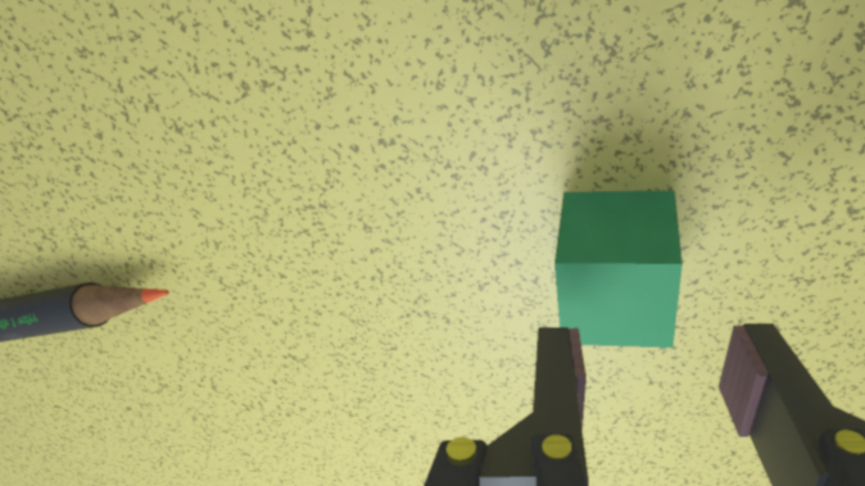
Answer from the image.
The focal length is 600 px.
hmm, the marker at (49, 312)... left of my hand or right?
Left.
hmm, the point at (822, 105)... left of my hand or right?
Right.
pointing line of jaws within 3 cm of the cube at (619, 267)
yes
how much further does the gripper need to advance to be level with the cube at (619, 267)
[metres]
That'd be 0.012 m.
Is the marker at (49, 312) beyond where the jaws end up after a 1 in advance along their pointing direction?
yes
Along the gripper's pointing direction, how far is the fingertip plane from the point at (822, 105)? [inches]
Around 1.1 in forward.
